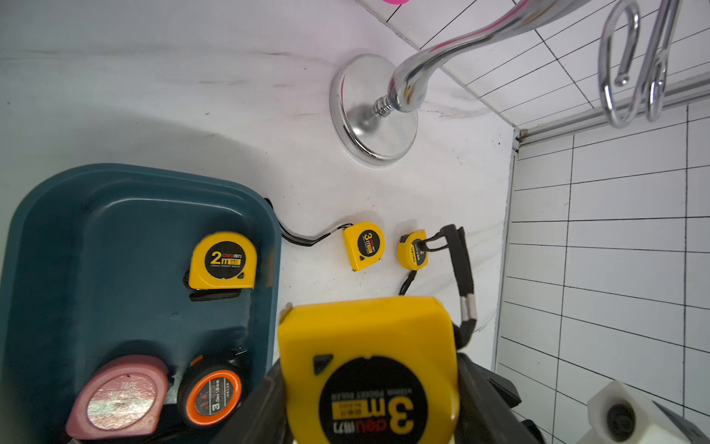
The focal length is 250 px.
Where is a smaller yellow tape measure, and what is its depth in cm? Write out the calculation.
Pixel: (363, 236)
Edges: (359, 223), (371, 264)
Span in the image = sqrt((371 - 359)**2 + (264 - 223)**2) = 43 px
Physical span ~ 5.7 cm
Distance = focal length * physical span / span in the image = 250 * 5.7 / 43 = 33.1 cm
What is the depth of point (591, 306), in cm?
49.1
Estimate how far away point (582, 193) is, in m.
0.537
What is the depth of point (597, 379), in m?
0.464
